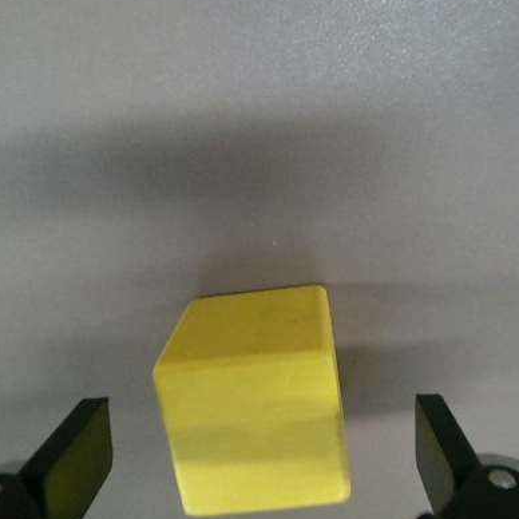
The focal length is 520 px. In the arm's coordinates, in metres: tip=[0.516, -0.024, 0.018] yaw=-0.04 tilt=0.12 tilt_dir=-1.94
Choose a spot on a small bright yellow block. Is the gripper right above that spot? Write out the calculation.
Small bright yellow block: at (245, 369)
Where the gripper would land: (263, 405)
Gap right in the picture ≈ -0.003 m
Gap up in the picture ≈ 0.023 m
Picture right, in the arm's axes = (cos(yaw), sin(yaw)) = (cos(-0.04), sin(-0.04)) = (0.999, -0.040)
Picture up, in the arm's axes = (-sin(yaw), cos(yaw)) = (0.040, 0.999)
Move = gap right × picture right + gap up × picture up = -0.003 × (0.999, -0.040) + 0.023 × (0.040, 0.999) = (-0.002, 0.023) m
Target = tip + move = (0.516, -0.024) + (-0.002, 0.023) = (0.514, -0.001) m
Distance to move = √((-0.002)² + 0.023²) = 0.023 m
Lined up (within 0.02 m)? 0.023 ≥ 0.02, so no
